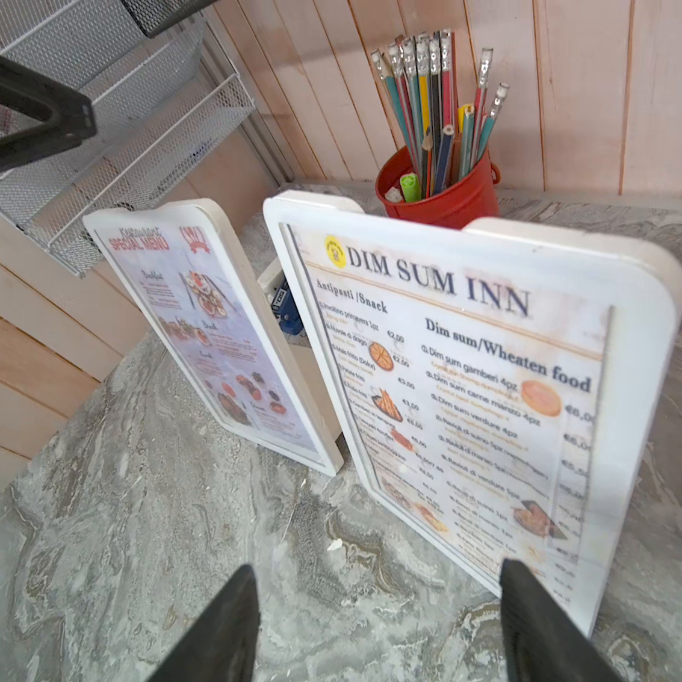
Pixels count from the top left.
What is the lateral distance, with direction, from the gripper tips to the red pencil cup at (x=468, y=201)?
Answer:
2.5 in right
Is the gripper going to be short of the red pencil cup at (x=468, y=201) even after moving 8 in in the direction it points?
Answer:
yes
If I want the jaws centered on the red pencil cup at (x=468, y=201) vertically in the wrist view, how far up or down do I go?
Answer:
1.9 in up
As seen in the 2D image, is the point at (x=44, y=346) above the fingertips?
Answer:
yes
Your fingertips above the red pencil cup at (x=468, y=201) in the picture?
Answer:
no
